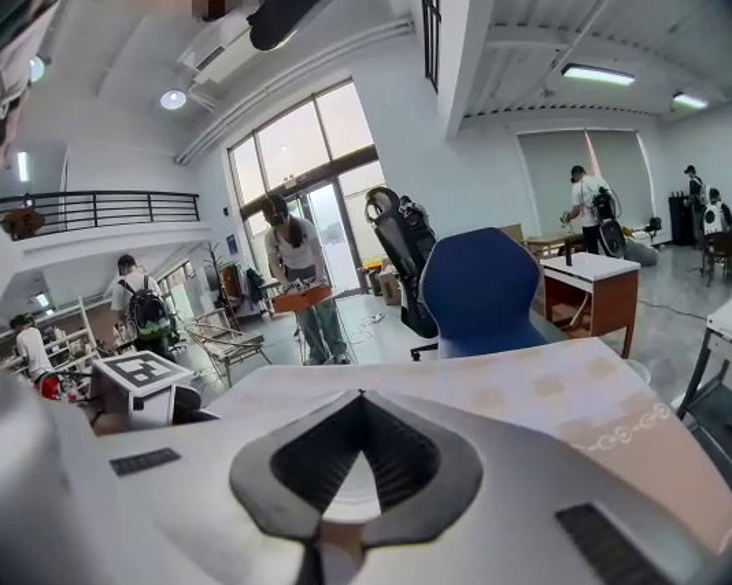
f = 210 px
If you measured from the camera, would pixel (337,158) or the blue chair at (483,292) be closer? The blue chair at (483,292).
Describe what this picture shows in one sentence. A wide-angle view from behind a gripper shows a bright, high-ceilinged room where several people, some wearing backpacks, are standing among tables and chairs.
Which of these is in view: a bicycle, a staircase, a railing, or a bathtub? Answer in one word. Railing
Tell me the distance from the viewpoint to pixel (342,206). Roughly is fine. 3.7 m.
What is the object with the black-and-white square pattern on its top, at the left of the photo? It is a white box-like object with a square black-and-white marker on top.
